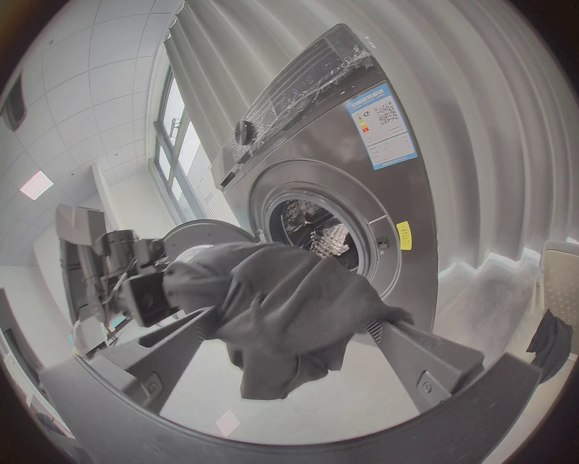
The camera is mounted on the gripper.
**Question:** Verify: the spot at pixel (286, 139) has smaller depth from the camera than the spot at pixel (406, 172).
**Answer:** Nope

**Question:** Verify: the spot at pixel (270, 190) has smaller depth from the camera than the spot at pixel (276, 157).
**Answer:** Nope

